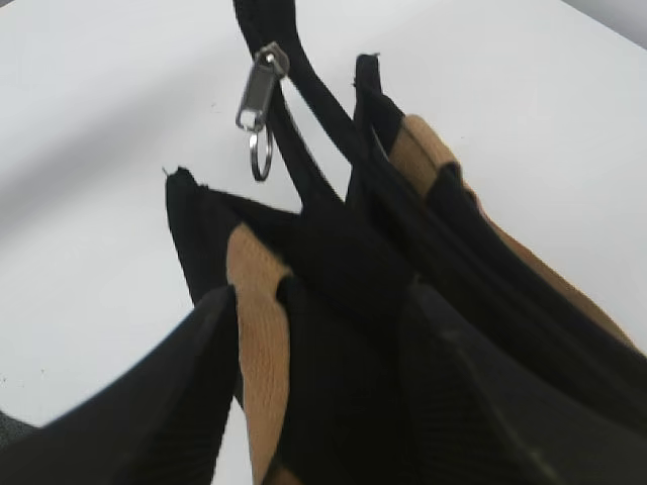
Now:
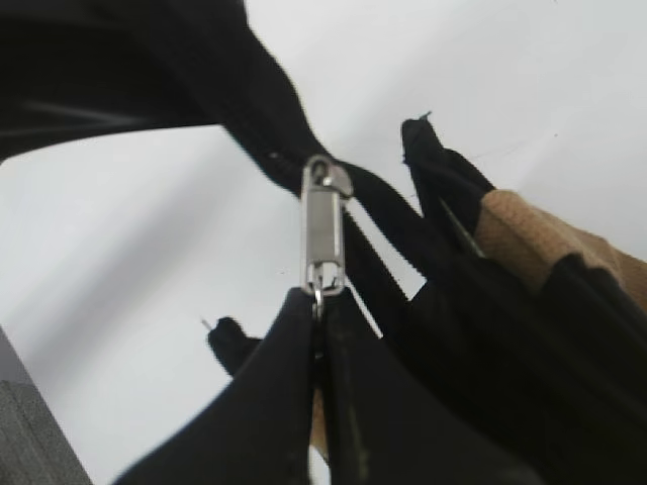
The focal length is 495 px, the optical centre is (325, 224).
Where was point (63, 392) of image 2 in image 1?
out of view
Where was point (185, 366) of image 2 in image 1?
[103, 262]
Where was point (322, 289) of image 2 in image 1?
moved
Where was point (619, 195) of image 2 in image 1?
[499, 191]
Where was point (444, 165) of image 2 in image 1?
[382, 95]
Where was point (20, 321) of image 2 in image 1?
out of view
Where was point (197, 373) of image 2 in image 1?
[114, 270]
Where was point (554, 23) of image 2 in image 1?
[483, 51]
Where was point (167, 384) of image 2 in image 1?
[82, 275]
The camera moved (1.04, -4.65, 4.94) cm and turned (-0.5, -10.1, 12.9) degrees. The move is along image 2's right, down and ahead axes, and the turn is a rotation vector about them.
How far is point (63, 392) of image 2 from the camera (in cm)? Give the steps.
Same point in image 1: out of view, so can't triangulate
Estimated depth ~ 39.0 cm
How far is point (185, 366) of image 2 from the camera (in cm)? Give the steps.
Same point in image 1: (103, 262)
Lens distortion: small
Corrected for the turn = (103, 262) rotated by (0.5, 10.1, -12.9) degrees = (213, 292)
Parallax in y = 292 - 366 = -74 px
Pixels from centre = 292 - 224 = 68 px
Depth = (focal length * move down - pixels from centre * move ahead) / parallax = (495 * (-4.65) - 68 * 4.94) / (-74) = (-2301.75 - 335.92) / (-74) = -2637.67 / (-74) = 35.6 cm
